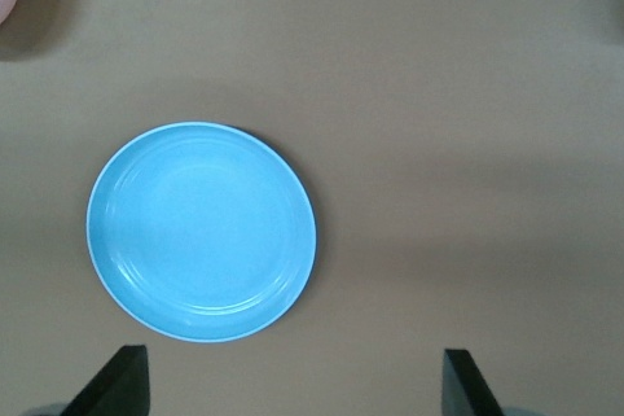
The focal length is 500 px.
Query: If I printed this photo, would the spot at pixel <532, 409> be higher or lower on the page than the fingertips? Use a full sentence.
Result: In the photo, the spot at pixel <532, 409> appears lower than the fingertips.
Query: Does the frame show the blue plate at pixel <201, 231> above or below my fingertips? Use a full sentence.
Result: The blue plate at pixel <201, 231> appears above the fingertips in the frame.
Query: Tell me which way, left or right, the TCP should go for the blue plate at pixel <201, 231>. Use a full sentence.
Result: The blue plate at pixel <201, 231> is positioned to the gripper's left.
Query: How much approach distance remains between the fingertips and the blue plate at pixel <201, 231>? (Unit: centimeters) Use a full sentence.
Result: Measured along the approach axis, the fingertips are short of the blue plate at pixel <201, 231> by 28.5 centimeters.
